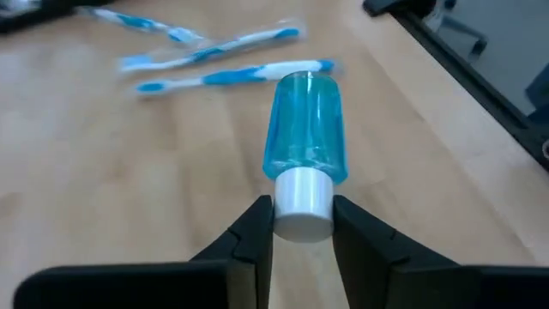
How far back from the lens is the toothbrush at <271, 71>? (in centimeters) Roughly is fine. The toothbrush at <271, 71> sits 25 cm from the camera.
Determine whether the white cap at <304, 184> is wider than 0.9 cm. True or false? True.
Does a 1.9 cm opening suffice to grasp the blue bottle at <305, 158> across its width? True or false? False.
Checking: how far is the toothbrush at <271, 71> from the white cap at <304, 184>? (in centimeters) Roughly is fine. The toothbrush at <271, 71> and the white cap at <304, 184> are 17 cm apart.
